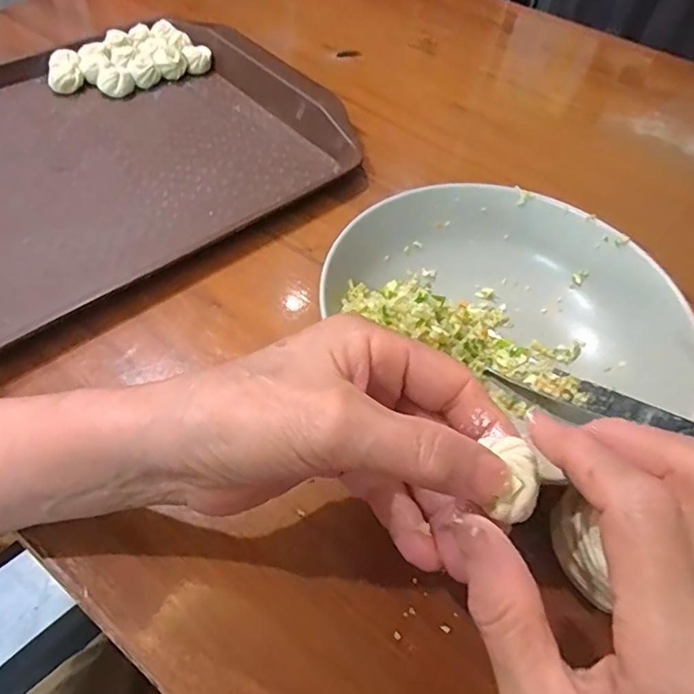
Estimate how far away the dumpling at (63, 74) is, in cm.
49.0
